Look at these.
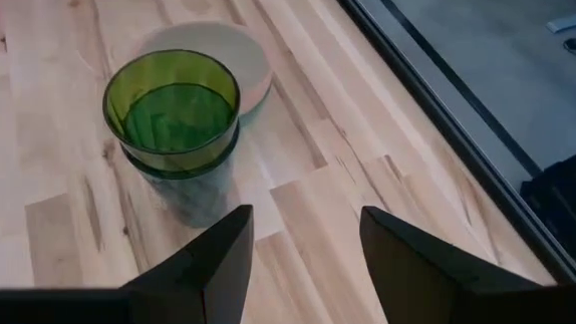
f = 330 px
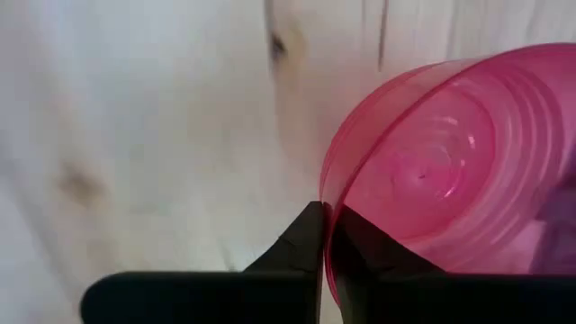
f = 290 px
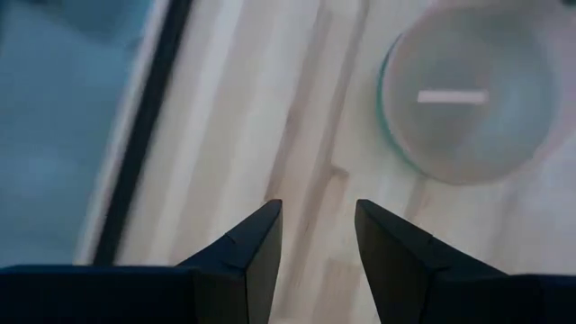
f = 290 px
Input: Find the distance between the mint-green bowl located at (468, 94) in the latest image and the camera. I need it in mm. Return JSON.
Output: {"answer_mm": 330}
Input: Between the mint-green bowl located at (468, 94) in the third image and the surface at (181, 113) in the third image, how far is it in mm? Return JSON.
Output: {"answer_mm": 332}
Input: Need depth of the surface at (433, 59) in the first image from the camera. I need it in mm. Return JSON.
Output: {"answer_mm": 1834}
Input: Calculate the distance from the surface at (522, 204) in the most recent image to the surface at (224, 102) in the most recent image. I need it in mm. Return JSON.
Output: {"answer_mm": 361}
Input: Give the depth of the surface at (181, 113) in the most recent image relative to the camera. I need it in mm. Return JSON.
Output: {"answer_mm": 341}
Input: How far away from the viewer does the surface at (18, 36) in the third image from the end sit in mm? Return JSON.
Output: {"answer_mm": 469}
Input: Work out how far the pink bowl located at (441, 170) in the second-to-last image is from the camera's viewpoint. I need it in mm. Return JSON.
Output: {"answer_mm": 146}
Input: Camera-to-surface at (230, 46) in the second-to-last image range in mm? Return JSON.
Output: {"answer_mm": 150}
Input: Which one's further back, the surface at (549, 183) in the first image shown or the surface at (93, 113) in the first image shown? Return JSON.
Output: {"answer": "surface at (549, 183) in the first image shown"}
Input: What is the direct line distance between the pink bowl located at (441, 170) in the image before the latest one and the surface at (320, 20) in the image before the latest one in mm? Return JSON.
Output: {"answer_mm": 100}
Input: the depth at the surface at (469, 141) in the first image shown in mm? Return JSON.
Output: {"answer_mm": 478}
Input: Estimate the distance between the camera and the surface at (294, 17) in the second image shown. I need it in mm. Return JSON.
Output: {"answer_mm": 151}
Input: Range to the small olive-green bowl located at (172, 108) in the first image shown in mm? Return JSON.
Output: {"answer_mm": 262}
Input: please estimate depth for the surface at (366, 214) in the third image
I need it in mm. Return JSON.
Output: {"answer_mm": 91}
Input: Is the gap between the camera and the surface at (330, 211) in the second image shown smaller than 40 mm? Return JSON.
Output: {"answer": false}
